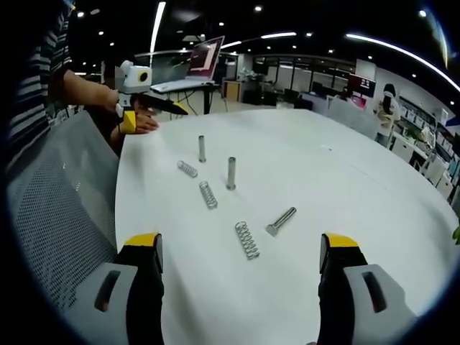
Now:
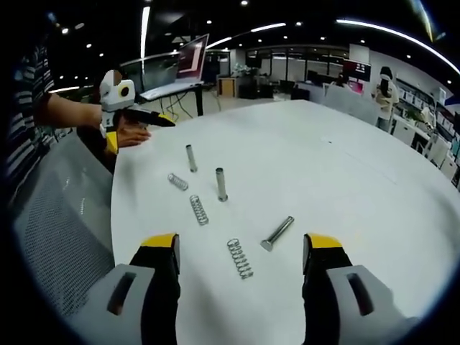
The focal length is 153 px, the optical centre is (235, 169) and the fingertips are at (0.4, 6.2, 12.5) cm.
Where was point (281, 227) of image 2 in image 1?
[285, 215]
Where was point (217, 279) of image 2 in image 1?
[225, 259]
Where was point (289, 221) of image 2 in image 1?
[292, 211]
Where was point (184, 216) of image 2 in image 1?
[192, 200]
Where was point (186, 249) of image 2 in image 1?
[194, 230]
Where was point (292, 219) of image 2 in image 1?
[295, 210]
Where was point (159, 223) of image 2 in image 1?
[166, 206]
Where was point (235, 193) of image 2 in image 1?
[242, 184]
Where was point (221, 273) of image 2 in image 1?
[229, 253]
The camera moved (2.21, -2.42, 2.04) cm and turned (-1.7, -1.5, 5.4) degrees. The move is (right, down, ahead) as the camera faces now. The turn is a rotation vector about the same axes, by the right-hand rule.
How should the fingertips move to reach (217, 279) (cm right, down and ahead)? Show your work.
Same point in image 1: (225, 259)
Lens distortion: too large to triangulate
Depth by eye ≈ 14.1 cm
Right of the camera ≈ -2.1 cm
Down from the camera ≈ 12.7 cm
Offset = (right, down, depth) - fingertips = (-2.1, 12.7, 14.1) - (0.4, 6.2, 12.5) = (-2.5, 6.5, 1.6) cm
If I closed now, would that point be between the fingertips? no
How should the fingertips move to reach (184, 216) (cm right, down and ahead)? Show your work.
Same point in image 1: (192, 200)
Lens distortion: too large to triangulate
Depth by eye ≈ 21.8 cm
Right of the camera ≈ -7.9 cm
Down from the camera ≈ 7.2 cm
Offset = (right, down, depth) - fingertips = (-7.9, 7.2, 21.8) - (0.4, 6.2, 12.5) = (-8.3, 1.0, 9.3) cm
If I closed now, would that point be between the fingertips? no
